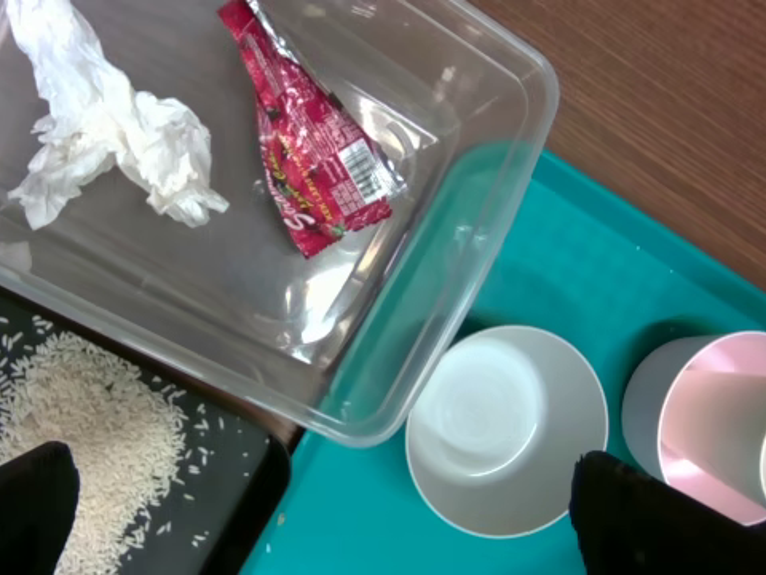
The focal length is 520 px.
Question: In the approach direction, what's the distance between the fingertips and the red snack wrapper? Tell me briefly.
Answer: Roughly 0.210 m.

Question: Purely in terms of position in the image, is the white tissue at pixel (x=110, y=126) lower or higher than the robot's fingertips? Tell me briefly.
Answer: The white tissue at pixel (x=110, y=126) is higher in the image.

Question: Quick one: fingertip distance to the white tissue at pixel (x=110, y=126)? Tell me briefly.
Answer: About 0.205 m.

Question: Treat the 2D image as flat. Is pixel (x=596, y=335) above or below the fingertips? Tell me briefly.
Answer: Pixel (x=596, y=335) appears above the fingertips in the 2D image.

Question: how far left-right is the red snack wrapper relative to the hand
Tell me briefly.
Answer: It comes to 0.003 m to the right.

